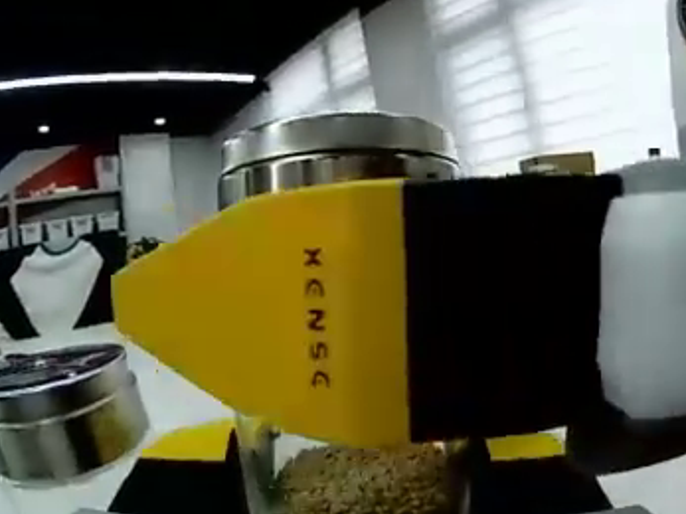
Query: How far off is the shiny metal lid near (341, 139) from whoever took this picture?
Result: ~7 cm.
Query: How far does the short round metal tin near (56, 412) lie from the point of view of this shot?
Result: ~7 cm.
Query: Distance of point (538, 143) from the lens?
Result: ~207 cm.
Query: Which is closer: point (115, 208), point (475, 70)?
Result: Point (475, 70).
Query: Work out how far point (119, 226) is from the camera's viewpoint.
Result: ~435 cm.
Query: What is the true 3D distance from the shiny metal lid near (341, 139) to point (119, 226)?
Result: ~502 cm.
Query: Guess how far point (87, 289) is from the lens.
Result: ~98 cm.
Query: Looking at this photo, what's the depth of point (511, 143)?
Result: ~221 cm.
